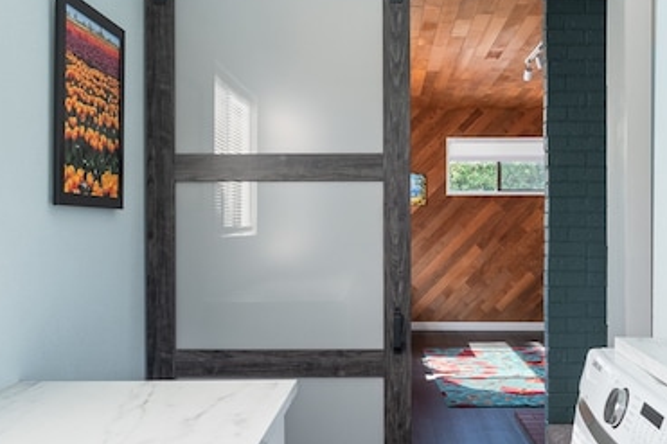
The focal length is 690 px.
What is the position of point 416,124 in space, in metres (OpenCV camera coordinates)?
(0.95, -1.11, 7.83)

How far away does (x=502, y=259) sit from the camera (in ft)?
25.8

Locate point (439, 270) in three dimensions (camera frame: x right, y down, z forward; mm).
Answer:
(1231, 559, 7918)

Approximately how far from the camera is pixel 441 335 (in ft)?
25.0

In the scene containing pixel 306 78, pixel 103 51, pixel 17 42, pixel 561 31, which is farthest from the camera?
pixel 561 31

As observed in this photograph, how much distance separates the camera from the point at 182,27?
8.60ft

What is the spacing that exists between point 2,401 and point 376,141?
1485 millimetres

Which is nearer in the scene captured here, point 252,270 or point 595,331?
point 252,270

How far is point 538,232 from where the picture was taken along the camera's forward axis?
7.79m

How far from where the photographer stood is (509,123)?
25.8 feet

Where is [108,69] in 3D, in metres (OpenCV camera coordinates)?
(-0.70, -0.48, 2.24)

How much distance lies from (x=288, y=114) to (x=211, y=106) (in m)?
0.29

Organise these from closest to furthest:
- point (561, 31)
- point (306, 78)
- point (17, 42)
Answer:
point (17, 42)
point (306, 78)
point (561, 31)

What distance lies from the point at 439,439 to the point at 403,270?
1822mm

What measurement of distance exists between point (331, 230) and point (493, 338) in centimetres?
524

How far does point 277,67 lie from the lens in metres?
2.60

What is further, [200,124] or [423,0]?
[423,0]

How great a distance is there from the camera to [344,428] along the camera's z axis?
258cm

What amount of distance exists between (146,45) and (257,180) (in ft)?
2.11

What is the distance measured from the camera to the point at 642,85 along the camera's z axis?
2.46 metres

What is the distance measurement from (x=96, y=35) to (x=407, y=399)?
1.63 metres

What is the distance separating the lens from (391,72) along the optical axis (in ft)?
8.30
